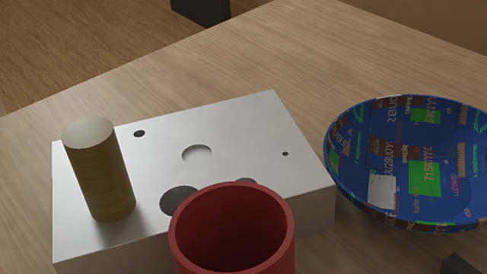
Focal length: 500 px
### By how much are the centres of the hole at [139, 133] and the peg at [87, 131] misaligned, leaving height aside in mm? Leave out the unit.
84

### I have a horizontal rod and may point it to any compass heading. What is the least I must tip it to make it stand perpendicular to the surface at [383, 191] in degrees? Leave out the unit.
90

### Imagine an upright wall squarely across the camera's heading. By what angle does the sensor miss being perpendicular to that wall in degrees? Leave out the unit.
51

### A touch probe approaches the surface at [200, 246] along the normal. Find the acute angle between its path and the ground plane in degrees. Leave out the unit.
0

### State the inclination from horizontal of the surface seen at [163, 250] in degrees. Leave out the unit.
90

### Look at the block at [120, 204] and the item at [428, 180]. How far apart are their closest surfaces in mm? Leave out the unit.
6

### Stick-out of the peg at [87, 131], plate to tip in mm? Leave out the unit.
69

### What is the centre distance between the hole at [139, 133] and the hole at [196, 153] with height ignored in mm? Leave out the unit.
61

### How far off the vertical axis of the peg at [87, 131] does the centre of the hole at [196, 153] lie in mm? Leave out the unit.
78

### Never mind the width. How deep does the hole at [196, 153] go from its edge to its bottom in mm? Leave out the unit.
3

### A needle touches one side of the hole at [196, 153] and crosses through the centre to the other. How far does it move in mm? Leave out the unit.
25

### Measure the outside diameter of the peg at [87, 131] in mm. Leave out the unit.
34

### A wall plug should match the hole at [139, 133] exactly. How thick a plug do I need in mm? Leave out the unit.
10

